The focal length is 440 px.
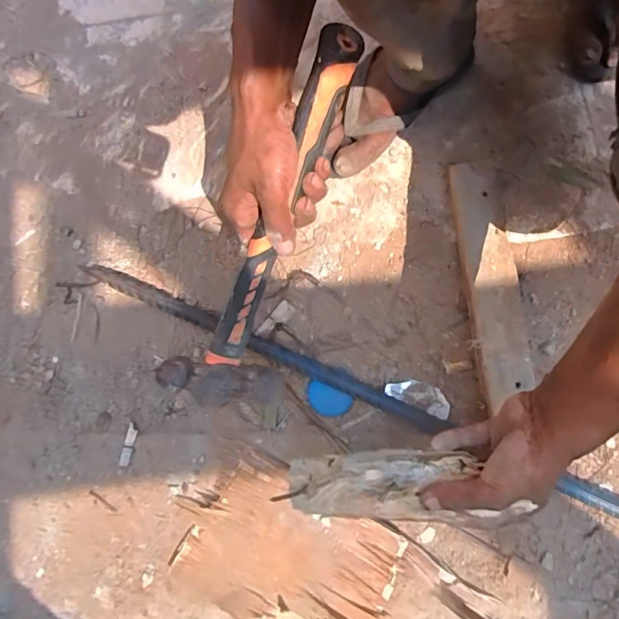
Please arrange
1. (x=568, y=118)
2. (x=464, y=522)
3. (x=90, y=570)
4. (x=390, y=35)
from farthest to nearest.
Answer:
(x=90, y=570), (x=568, y=118), (x=464, y=522), (x=390, y=35)

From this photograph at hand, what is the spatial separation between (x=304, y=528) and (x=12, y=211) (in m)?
0.527

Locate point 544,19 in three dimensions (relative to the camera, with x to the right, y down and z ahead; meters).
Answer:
(0.315, -0.390, 0.505)

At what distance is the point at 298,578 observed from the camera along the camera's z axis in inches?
19.96

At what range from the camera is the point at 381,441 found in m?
0.524

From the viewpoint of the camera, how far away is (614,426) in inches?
11.28

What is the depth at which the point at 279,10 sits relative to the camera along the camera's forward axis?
339 mm

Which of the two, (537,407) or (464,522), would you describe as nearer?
(537,407)

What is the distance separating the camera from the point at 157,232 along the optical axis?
0.585 meters

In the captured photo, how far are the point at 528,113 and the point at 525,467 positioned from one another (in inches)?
16.77

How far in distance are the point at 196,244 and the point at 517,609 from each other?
0.553m

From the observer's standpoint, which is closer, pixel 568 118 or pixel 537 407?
pixel 537 407

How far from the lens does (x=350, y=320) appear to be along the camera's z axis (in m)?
0.543

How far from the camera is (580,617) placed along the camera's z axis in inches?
18.99

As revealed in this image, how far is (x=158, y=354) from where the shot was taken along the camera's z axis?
0.580m

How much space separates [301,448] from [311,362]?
0.096 m

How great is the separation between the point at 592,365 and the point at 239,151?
0.313 m

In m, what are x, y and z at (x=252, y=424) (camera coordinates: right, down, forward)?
(-0.060, 0.128, 0.547)

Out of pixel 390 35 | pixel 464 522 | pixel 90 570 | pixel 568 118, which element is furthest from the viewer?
pixel 90 570

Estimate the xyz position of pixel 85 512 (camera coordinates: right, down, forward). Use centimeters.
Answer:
(-23.5, 21.3, 55.5)

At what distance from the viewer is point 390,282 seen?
1.767 ft

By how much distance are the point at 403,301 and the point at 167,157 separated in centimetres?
35.7

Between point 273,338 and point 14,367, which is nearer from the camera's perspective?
point 273,338
